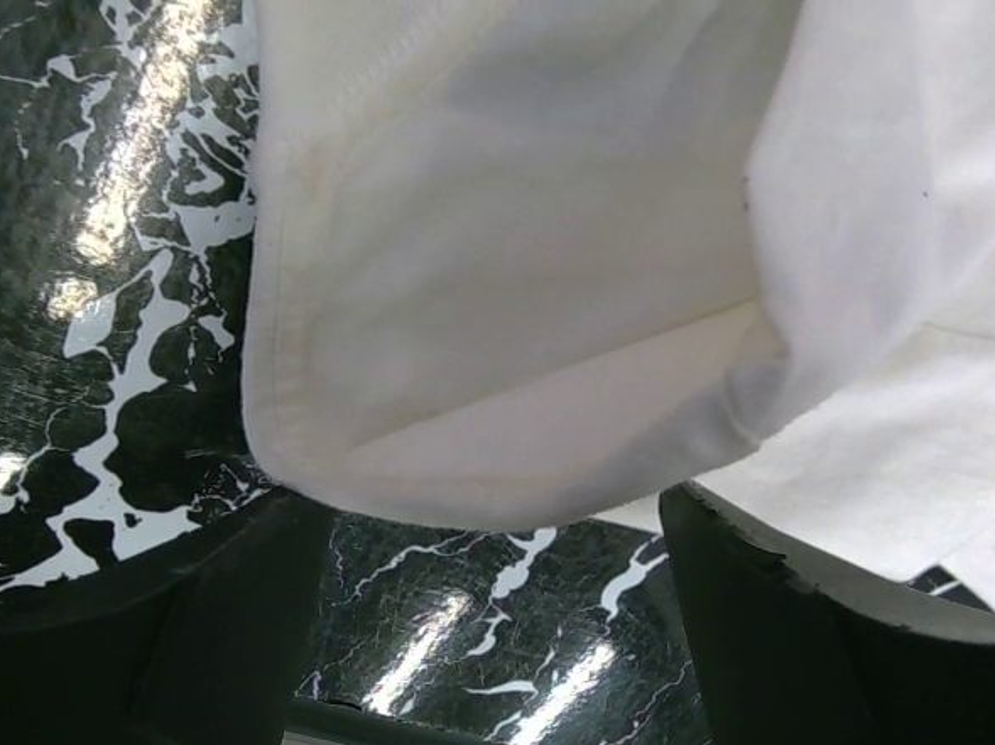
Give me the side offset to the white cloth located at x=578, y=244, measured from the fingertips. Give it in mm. Right: 17mm.
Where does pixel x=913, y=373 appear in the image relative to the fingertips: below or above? Above.
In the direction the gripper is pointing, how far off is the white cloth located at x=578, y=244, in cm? 3.0cm.
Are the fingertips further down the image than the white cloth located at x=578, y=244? Yes.
